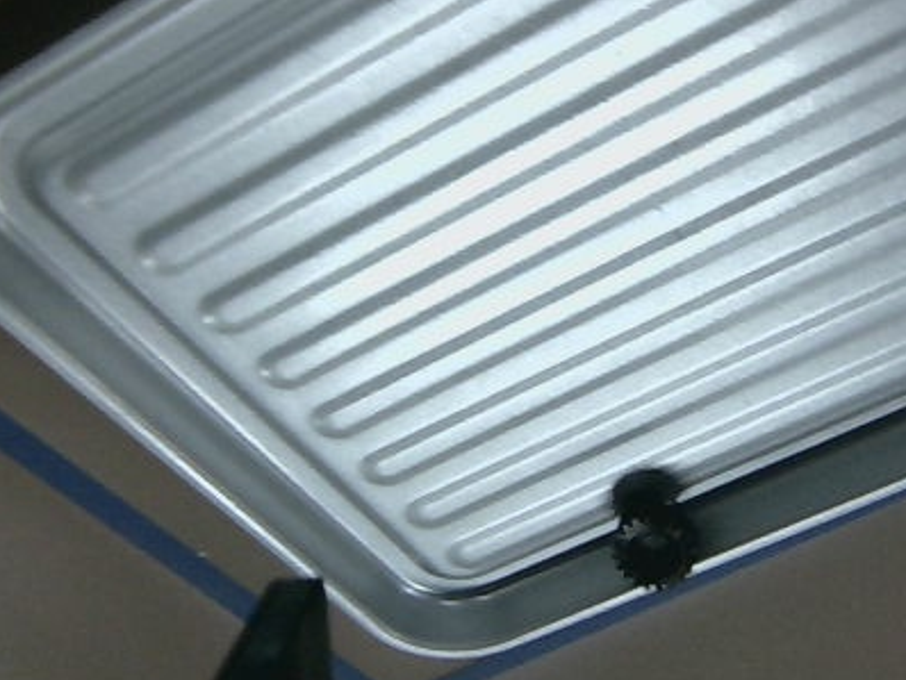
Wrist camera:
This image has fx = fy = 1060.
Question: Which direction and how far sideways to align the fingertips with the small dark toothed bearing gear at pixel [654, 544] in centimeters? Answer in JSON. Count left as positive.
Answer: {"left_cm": -1.0}

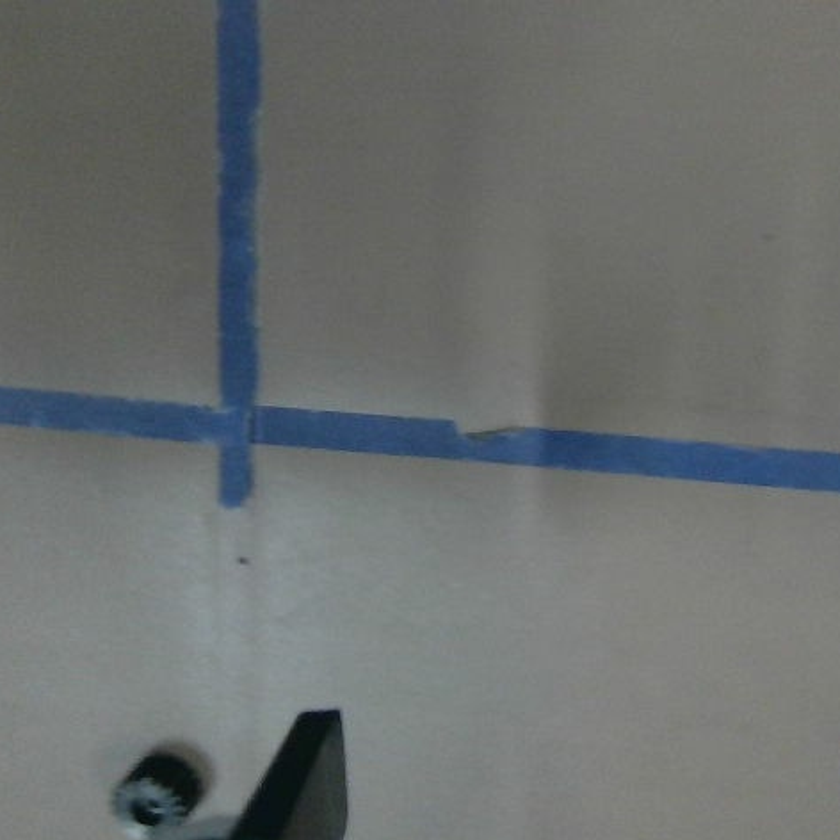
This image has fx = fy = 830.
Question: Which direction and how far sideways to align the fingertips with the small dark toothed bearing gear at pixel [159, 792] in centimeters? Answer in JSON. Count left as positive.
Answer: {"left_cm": 11.3}

